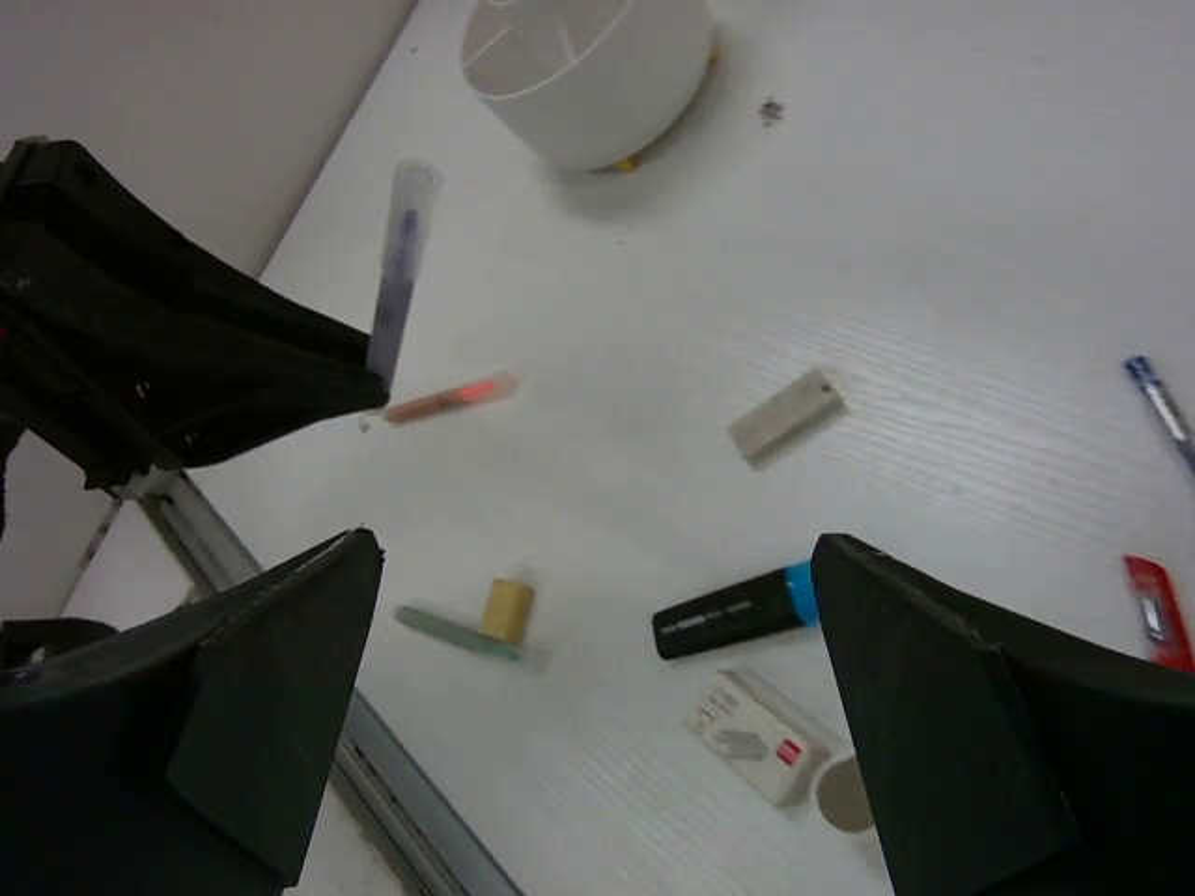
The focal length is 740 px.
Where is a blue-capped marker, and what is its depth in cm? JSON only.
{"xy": [773, 602], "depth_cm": 32.2}
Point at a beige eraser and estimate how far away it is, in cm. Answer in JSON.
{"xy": [508, 607], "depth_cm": 40.9}
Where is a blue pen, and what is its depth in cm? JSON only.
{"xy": [1139, 364], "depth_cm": 28.3}
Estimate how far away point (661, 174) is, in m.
0.470
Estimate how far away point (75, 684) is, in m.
0.071
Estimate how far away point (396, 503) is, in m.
0.509
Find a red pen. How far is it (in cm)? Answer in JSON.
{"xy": [1151, 587], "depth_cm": 25.7}
